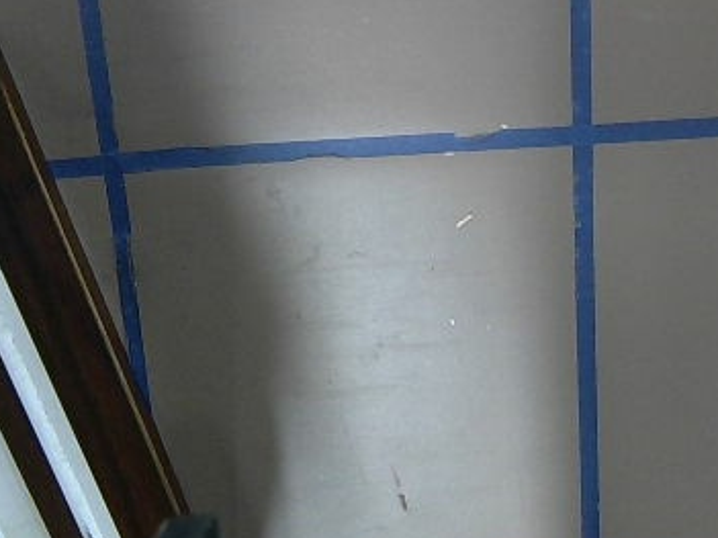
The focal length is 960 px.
[request] Would you say the spot at column 399, row 404 sits under 900 millimeters away from the camera?
[A] Yes
[B] No
[reply] [A]
[request] How far off is the spot at column 7, row 500 from the handle at pixel column 37, row 393?
[A] 44 millimeters
[B] 23 millimeters
[C] 12 millimeters
[D] 86 millimeters
[reply] [A]
[request] Need depth of the handle at pixel column 37, row 393 from the camera.
[A] 219 millimeters
[B] 347 millimeters
[reply] [B]
